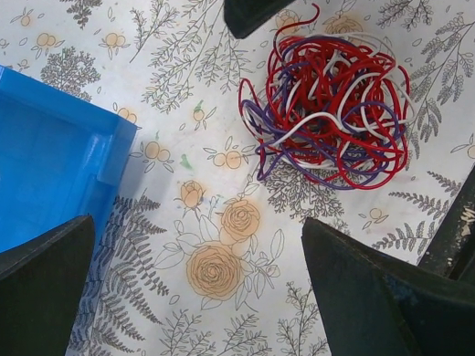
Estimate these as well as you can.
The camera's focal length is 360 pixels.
the blue plastic bin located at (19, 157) forward separation from the jaw tips along the approach axis: 12 centimetres
left/right shift for the blue plastic bin: Left 15 centimetres
